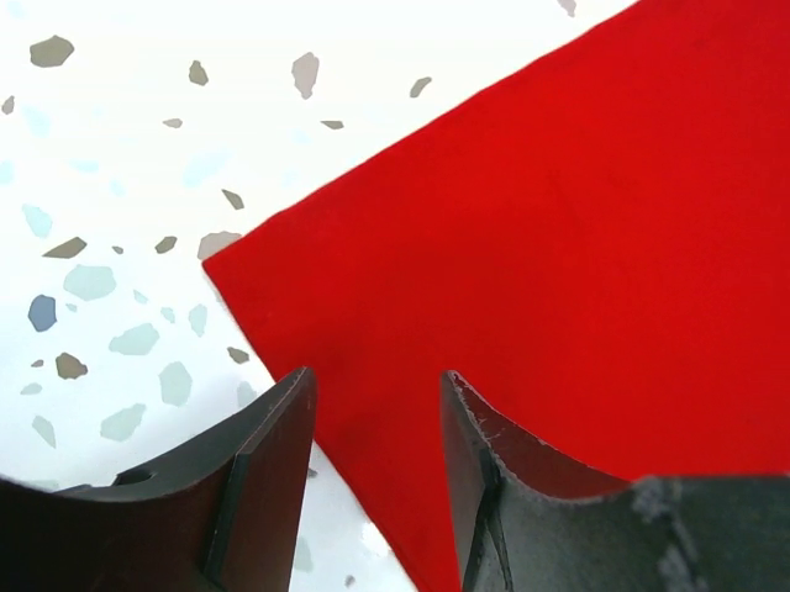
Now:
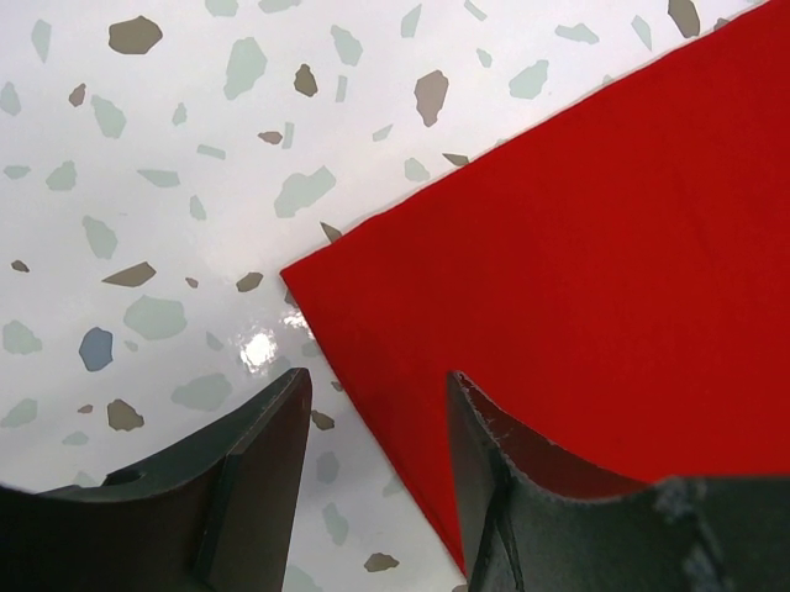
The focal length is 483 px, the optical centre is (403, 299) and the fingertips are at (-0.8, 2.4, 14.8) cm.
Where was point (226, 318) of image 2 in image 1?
[149, 276]
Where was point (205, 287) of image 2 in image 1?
[129, 253]
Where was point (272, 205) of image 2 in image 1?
[181, 180]
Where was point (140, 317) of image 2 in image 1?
[76, 283]
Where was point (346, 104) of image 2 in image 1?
[234, 90]
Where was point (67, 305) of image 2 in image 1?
[15, 278]
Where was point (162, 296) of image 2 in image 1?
[93, 264]
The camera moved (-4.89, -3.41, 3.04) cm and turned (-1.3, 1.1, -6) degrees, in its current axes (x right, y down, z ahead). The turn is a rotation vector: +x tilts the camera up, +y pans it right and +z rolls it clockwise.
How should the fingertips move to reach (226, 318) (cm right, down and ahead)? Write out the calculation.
Match in image 1: (149, 276)
Lens distortion: small
Without the rotation = (149, 276) rotated by (1.3, -1.1, 6) degrees = (141, 237)
Shift in x = 141 - 226 = -85 px
Pixels from centre = 141 - 403 = -262 px
Depth = (focal length * move right - pixels from centre * move ahead) / shift = (483 * (-4.89) - (-262) * 3.04) / (-85) = (-2361.87 - (-796.48)) / (-85) = -1565.39 / (-85) = 18.4 cm
Right of the camera = (x - centre x) * depth / focal length = (226 - 403) * 18.4 / 483 = -6.7 cm
Down from the camera = (y - centre y) * depth / focal length = (318 - 299) * 18.4 / 483 = 0.7 cm
From the fingertips = (right, down, depth) - fingertips = (-6.7, 0.7, 18.4) - (-0.8, 2.4, 14.8) = (-5.9, -1.7, 3.6) cm
Between the fingers? no
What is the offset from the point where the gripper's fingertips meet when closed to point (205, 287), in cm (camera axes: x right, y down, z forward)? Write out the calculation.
Match in image 1: (129, 253)
Lens distortion: small
Without the rotation = (129, 253) rotated by (1.3, -1.1, 6) degrees = (123, 212)
Shift in x = 123 - 205 = -82 px
Pixels from centre = 123 - 403 = -280 px
Depth = (focal length * move right - pixels from centre * move ahead) / shift = (483 * (-4.89) - (-280) * 3.04) / (-82) = (-2361.87 - (-851.2)) / (-82) = -1510.67 / (-82) = 18.4 cm
Right of the camera = (x - centre x) * depth / focal length = (205 - 403) * 18.4 / 483 = -7.5 cm
Down from the camera = (y - centre y) * depth / focal length = (287 - 299) * 18.4 / 483 = -0.5 cm
From the fingertips = (right, down, depth) - fingertips = (-7.5, -0.5, 18.4) - (-0.8, 2.4, 14.8) = (-6.7, -2.9, 3.6) cm
Between the fingers? no
